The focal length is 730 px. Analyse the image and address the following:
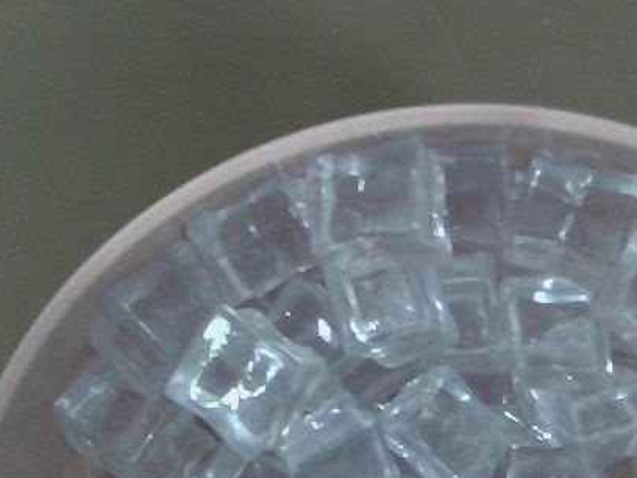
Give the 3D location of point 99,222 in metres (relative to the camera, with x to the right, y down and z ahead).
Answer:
(-0.070, -0.005, 0.232)

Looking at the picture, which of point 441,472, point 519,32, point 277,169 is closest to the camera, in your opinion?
point 277,169

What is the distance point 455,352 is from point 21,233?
0.14 meters

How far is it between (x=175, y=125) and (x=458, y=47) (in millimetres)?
90

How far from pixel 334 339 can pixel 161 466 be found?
0.182 feet

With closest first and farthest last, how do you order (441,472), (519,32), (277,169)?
(277,169) → (441,472) → (519,32)

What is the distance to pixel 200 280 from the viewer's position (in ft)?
0.52

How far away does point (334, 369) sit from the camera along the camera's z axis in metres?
0.17

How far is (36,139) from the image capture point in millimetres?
227

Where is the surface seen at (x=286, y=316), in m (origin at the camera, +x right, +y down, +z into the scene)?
(-0.007, 0.017, 0.164)

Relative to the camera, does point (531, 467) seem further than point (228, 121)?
No

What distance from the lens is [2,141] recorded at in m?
0.23

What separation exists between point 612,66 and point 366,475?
140 mm

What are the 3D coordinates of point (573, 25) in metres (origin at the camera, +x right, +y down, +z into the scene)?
(0.077, -0.064, 0.216)

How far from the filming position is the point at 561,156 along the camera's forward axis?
15.4 centimetres

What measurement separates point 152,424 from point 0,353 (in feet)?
0.32

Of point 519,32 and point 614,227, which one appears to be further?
point 519,32

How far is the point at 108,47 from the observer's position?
0.22m

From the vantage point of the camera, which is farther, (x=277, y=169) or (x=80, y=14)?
(x=80, y=14)

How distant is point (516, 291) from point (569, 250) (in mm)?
16

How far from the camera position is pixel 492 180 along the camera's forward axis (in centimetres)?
15.7

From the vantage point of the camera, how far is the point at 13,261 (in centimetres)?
23.5

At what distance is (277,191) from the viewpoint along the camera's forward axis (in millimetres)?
152
